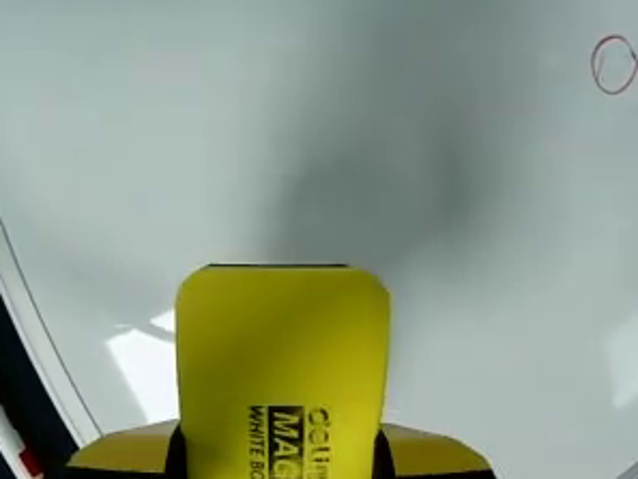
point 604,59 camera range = 8.3 inches.
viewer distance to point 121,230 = 7.6 inches.
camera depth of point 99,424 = 7.8 inches.
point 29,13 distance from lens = 7.1 inches.
